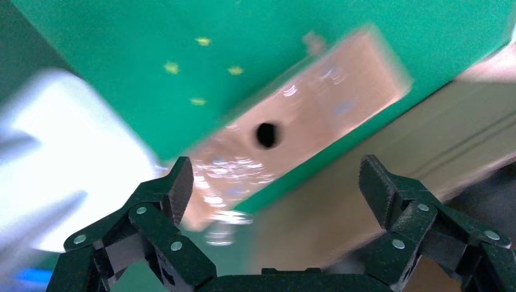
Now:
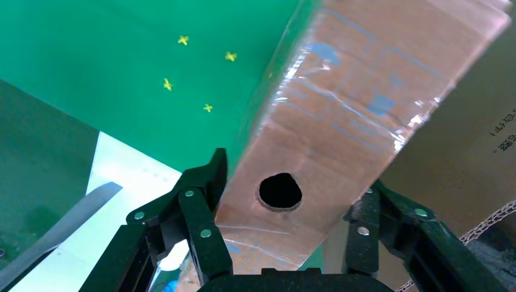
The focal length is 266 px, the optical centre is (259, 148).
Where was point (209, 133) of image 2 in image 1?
[197, 121]
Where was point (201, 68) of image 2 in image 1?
[216, 66]
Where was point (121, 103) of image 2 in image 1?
[127, 65]
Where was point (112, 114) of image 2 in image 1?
[113, 71]
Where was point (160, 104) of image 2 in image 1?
[165, 80]
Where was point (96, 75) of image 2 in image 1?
[115, 32]
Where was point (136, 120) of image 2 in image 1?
[134, 86]
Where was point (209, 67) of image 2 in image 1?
[222, 68]
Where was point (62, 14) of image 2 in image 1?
out of view
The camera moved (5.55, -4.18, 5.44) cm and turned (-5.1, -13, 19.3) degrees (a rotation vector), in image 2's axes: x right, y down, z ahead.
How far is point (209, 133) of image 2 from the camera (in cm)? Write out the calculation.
Match in image 1: (197, 121)
Lens distortion: small
With the camera's turn undone = (197, 121) rotated by (5.1, 13, -19.3) degrees = (248, 110)
Disparity in x = 248 - 209 = 39 px
Pixels from centre = 248 - 259 = -11 px
Depth = (focal length * move right - pixels from centre * move ahead) / disparity = (266 * 5.55 - (-11) * 5.44) / 39 = (1476.3 - (-59.84)) / 39 = 1536.14 / 39 = 39.4 cm
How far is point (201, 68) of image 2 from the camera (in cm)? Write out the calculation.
Match in image 1: (216, 66)
Lens distortion: small
With the camera's turn undone = (216, 66) rotated by (5.1, 13, -19.3) degrees = (246, 51)
Disparity in x = 246 - 201 = 45 px
Pixels from centre = 246 - 259 = -13 px
Depth = (focal length * move right - pixels from centre * move ahead) / disparity = (266 * 5.55 - (-13) * 5.44) / 45 = (1476.3 - (-70.72)) / 45 = 1547.02 / 45 = 34.4 cm
